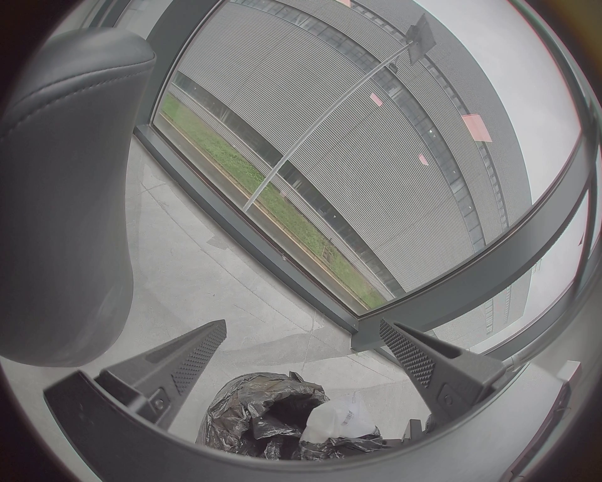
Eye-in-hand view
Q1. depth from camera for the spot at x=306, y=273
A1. Around 69.7 centimetres.

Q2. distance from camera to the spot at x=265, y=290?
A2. Around 56.1 centimetres.

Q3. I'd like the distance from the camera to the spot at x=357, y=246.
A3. Around 57.3 centimetres.

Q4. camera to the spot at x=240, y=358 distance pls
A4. Around 36.5 centimetres.

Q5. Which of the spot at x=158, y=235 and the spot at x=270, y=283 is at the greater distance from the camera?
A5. The spot at x=270, y=283.

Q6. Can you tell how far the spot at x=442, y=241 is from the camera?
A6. Around 47.8 centimetres.

